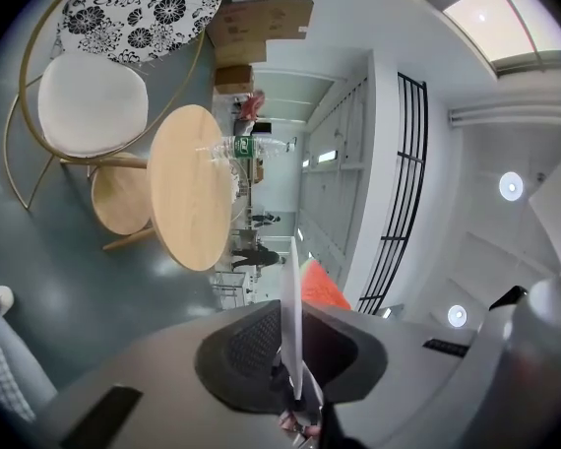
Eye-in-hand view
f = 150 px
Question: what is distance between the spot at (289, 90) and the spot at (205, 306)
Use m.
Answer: The distance is about 5.04 m.

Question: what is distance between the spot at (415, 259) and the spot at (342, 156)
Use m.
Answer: The distance is about 2.90 m.

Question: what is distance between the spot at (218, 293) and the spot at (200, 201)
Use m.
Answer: The distance is about 2.36 m.

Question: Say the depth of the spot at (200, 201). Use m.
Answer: Roughly 0.44 m.

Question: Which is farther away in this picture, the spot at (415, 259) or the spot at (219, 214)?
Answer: The spot at (415, 259), by depth.

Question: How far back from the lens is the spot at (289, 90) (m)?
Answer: Its depth is about 3.16 m.

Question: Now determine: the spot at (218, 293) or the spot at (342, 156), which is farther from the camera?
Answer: Probably the spot at (342, 156).

